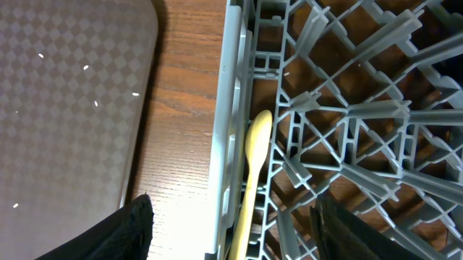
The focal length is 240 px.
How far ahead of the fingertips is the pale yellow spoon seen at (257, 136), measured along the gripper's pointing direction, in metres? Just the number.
0.115
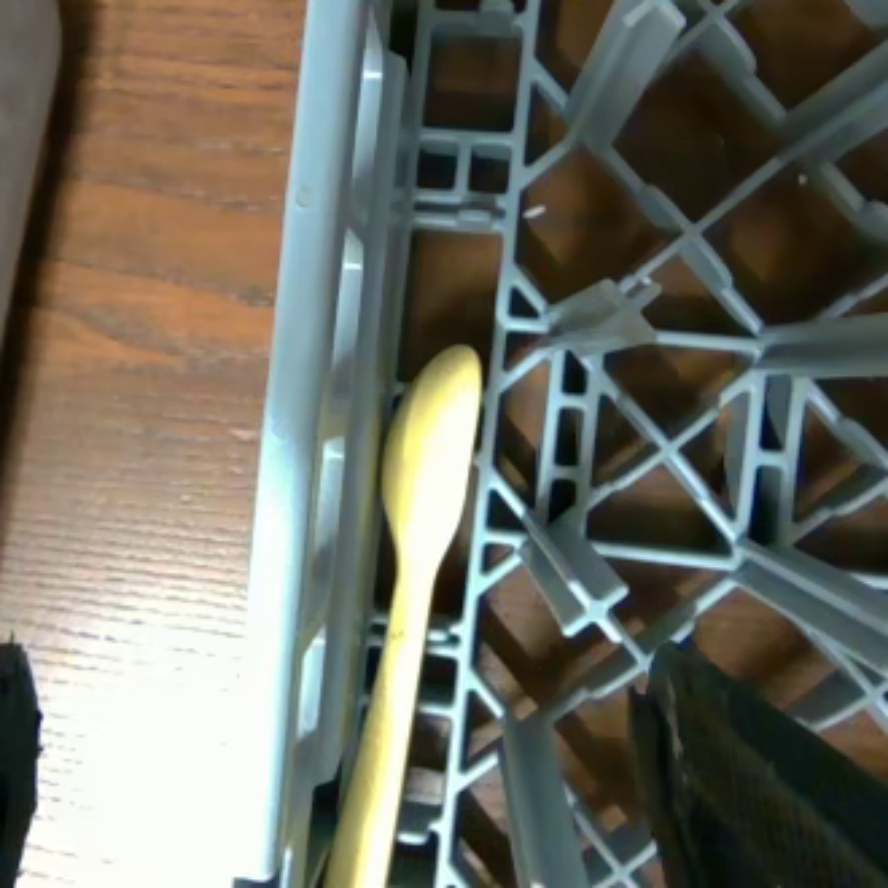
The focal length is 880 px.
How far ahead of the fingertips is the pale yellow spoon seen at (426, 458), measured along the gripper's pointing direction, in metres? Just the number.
0.114
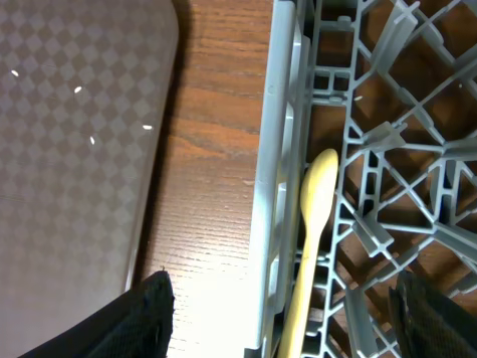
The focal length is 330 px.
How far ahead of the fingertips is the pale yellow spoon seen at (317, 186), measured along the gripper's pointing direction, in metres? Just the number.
0.116
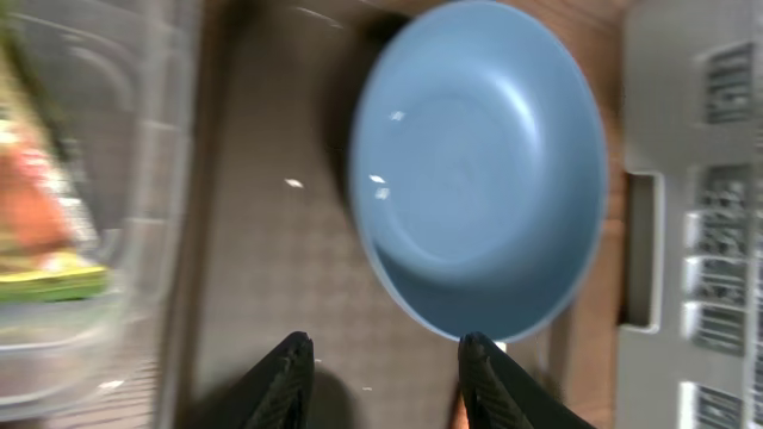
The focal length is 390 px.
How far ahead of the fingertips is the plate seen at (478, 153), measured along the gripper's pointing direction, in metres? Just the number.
0.201
